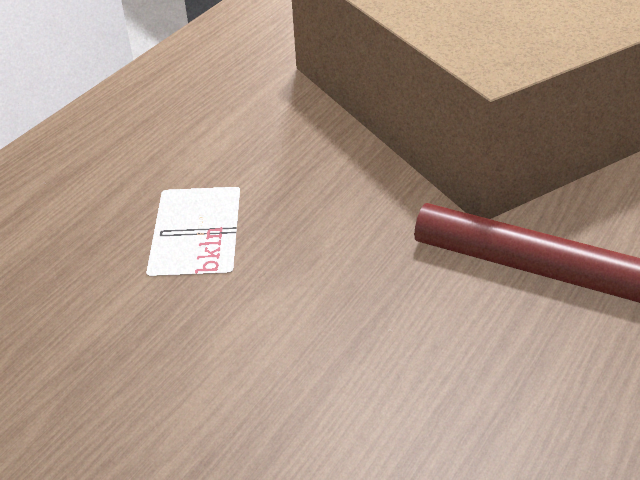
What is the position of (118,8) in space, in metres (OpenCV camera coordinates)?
(-0.476, -0.547, 2.125)

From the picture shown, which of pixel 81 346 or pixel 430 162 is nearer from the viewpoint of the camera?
pixel 81 346

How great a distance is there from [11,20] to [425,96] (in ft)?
4.98

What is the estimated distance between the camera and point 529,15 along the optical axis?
0.59m

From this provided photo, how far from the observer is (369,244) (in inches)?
22.46

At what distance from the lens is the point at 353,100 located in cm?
66.9

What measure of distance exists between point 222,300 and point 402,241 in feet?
0.40

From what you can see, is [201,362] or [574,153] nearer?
[201,362]

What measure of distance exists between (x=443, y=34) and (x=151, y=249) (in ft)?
0.76

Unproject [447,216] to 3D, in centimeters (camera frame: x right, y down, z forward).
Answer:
(7.8, -1.4, 54.8)

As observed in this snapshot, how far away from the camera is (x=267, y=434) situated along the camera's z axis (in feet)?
1.52

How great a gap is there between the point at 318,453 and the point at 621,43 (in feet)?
1.04

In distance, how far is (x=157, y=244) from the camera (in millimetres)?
578

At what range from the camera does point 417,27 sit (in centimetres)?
58.7

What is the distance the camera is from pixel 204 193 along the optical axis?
0.62m

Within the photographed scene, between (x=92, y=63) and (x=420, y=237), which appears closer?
(x=420, y=237)

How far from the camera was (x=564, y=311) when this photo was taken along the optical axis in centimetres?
51.9
